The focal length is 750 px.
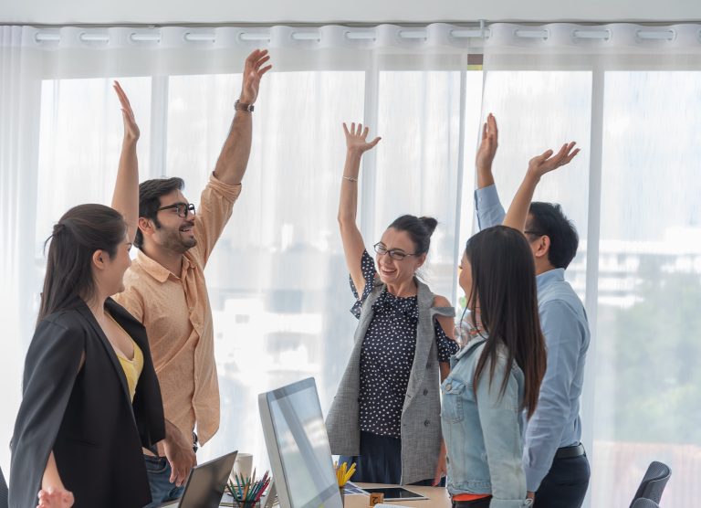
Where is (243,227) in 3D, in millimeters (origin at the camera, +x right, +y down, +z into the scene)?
(-552, -139, 3850)

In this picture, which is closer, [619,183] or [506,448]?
[506,448]

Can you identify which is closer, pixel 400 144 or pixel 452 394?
pixel 452 394

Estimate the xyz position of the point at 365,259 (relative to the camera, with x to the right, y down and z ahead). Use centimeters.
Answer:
(6, 2, 297)

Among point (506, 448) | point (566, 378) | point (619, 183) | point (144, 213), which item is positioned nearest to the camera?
point (506, 448)

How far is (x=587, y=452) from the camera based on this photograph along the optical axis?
3641 millimetres

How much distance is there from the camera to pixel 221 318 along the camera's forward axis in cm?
386

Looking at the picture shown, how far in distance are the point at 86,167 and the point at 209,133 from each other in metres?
0.70

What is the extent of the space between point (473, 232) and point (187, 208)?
1616mm

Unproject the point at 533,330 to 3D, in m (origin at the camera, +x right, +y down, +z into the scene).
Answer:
(0.44, 0.19, 1.82)

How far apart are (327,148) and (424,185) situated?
536 mm

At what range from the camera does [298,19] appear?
3797 millimetres

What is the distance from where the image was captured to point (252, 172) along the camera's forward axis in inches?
151

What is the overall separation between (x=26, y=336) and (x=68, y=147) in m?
1.04

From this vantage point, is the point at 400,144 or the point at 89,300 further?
the point at 400,144

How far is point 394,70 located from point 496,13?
56cm

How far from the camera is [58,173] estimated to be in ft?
13.1

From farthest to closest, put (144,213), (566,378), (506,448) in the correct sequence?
1. (144,213)
2. (566,378)
3. (506,448)

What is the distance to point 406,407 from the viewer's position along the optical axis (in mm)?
2613

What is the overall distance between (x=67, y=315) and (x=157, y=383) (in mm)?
383

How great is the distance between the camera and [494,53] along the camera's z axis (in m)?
3.67

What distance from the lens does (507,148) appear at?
368cm

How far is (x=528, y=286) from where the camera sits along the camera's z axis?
1810mm
